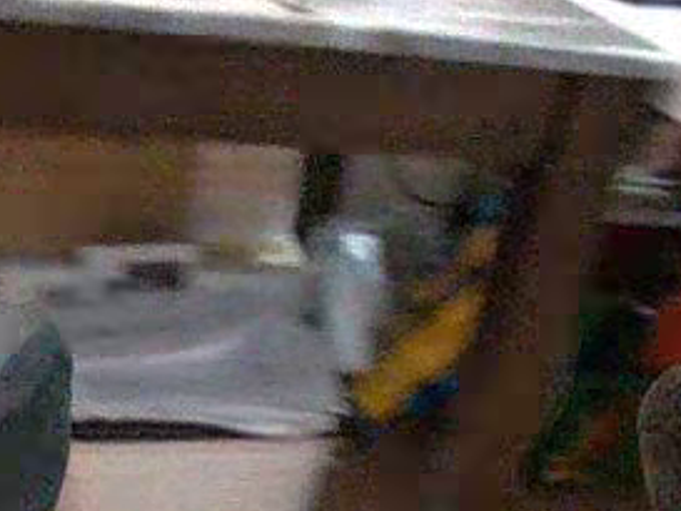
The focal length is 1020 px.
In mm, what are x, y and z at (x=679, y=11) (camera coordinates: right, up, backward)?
(308, 222, -941)

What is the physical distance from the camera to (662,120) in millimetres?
754

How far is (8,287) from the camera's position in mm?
1138

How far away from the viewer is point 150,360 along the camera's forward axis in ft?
3.449

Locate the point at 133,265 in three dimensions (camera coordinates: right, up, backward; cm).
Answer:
(-23.5, -1.1, -114.1)

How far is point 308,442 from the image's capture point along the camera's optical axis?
42.61 inches

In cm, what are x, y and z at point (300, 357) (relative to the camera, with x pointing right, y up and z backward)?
(-4.5, -11.4, -111.9)

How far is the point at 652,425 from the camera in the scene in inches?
4.12

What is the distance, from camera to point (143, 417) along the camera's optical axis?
1021mm

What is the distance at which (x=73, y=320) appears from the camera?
1100 mm

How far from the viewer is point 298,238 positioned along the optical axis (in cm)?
128.8

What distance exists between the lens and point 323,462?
1106mm
